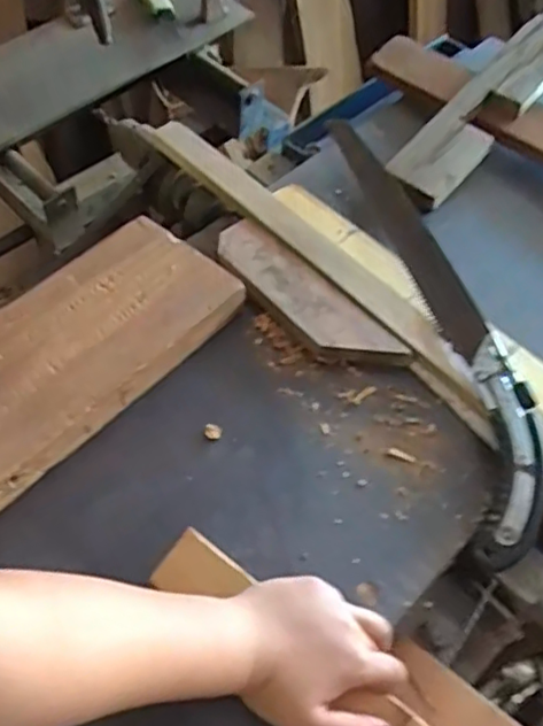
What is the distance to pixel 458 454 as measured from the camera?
0.618m

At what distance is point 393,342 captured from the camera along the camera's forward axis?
65.4 cm

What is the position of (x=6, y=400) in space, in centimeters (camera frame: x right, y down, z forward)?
(-22.5, 3.2, 57.4)

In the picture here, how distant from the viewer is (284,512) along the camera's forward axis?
581 millimetres

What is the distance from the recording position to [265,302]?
0.677 m

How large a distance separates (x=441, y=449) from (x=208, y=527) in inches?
8.38

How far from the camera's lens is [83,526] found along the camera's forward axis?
0.553 meters

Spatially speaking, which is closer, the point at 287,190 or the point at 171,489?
the point at 171,489

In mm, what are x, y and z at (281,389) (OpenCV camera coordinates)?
(9, 24, 640)

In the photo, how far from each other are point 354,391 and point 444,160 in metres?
0.307

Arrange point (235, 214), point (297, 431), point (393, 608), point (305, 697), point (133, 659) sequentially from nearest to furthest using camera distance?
point (133, 659)
point (305, 697)
point (393, 608)
point (297, 431)
point (235, 214)

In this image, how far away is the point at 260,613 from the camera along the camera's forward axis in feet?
1.555

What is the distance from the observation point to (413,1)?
1.667 m

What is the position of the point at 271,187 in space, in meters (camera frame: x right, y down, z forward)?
(-0.001, -0.198, 0.779)

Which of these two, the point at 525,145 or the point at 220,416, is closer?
the point at 220,416

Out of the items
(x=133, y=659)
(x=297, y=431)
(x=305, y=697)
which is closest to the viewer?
(x=133, y=659)

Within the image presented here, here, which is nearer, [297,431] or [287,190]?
[297,431]

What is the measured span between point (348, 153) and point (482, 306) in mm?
230

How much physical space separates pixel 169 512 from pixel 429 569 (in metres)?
0.211

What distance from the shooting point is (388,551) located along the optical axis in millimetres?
568

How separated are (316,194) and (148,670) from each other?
0.564 meters

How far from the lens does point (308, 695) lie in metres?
0.447

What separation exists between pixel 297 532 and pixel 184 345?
0.189 meters
